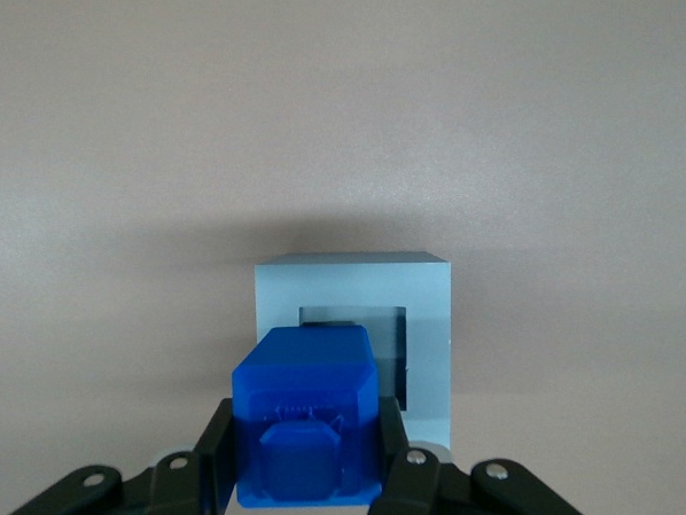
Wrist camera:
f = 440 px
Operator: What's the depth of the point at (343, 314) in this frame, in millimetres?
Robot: The depth is 212 millimetres.
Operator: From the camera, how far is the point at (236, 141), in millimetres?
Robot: It's 285 millimetres away.
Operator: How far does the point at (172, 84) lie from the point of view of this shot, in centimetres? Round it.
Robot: The point at (172, 84) sits about 28 centimetres away.
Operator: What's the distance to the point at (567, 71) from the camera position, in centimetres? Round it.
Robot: Roughly 27 centimetres from the viewpoint.
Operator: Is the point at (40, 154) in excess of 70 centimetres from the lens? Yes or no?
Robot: No
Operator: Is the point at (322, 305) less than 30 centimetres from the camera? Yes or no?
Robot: Yes
